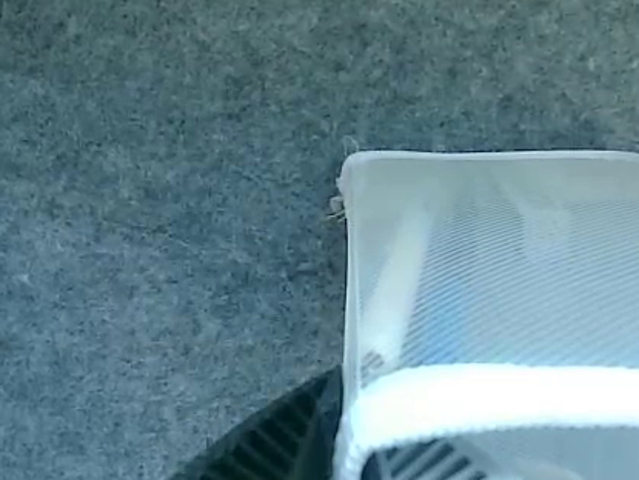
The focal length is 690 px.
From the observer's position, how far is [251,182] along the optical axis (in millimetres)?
288

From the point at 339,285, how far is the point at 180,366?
71mm

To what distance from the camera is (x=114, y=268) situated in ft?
0.931

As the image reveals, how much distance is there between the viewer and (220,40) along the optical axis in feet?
0.975

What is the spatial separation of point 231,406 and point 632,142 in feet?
0.646

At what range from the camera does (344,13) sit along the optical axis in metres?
0.298

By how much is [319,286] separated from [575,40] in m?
0.149

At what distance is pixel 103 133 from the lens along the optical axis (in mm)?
292

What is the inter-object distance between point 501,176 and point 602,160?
45mm

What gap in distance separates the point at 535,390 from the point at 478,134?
0.205m

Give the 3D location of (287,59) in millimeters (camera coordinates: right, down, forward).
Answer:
(-13, -74, 295)

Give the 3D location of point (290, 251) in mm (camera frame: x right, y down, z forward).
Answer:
(-12, 5, 284)

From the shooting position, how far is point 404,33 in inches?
11.64

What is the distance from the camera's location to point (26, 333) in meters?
0.280

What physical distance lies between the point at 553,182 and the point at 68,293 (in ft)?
0.648

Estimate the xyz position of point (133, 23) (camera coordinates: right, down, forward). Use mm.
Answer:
(-76, -88, 299)

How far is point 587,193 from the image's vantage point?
27.2cm

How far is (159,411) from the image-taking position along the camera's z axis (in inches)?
10.82
